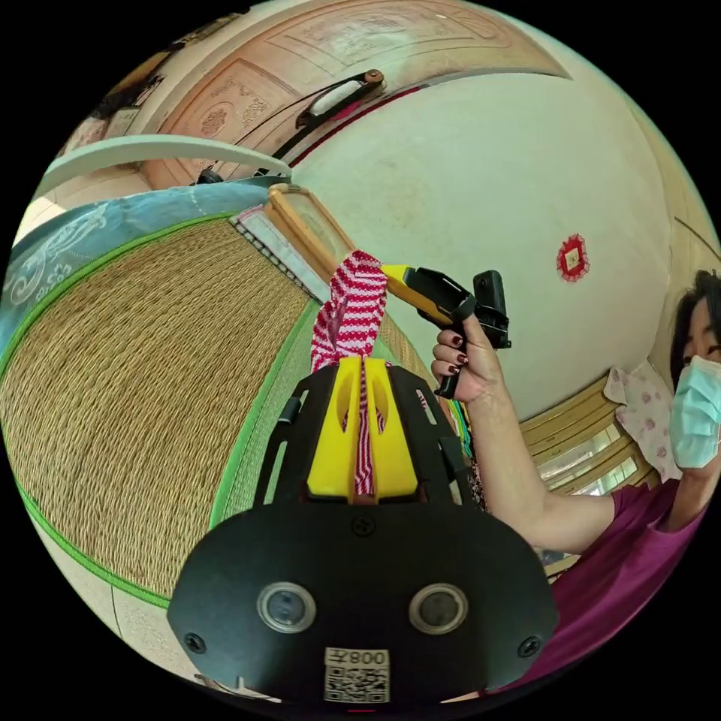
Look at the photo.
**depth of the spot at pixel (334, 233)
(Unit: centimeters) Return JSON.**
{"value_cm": 62.3}

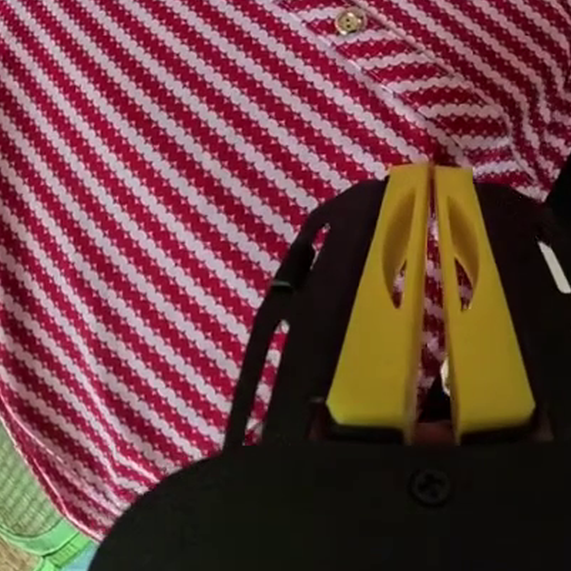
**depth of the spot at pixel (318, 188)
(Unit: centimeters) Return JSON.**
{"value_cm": 18.2}

